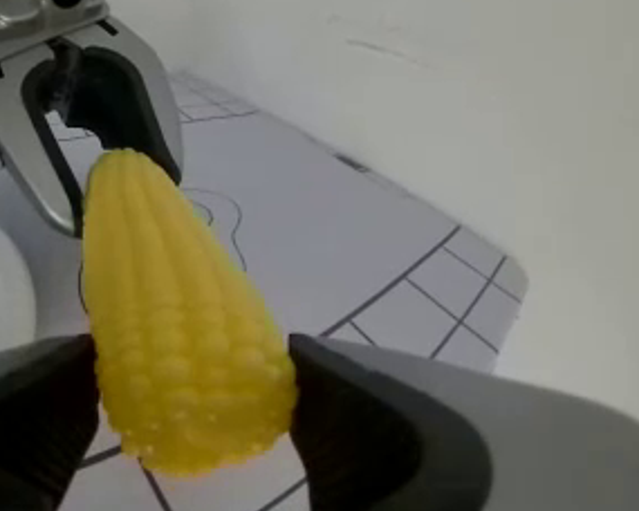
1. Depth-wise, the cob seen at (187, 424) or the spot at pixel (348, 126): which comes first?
the cob seen at (187, 424)
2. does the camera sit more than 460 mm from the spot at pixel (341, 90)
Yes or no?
no
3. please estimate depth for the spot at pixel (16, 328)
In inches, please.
about 4.9 in
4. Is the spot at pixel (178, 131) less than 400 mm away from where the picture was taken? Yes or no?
yes
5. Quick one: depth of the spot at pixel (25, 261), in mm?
about 158 mm
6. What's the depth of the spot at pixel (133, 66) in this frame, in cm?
about 14.6 cm
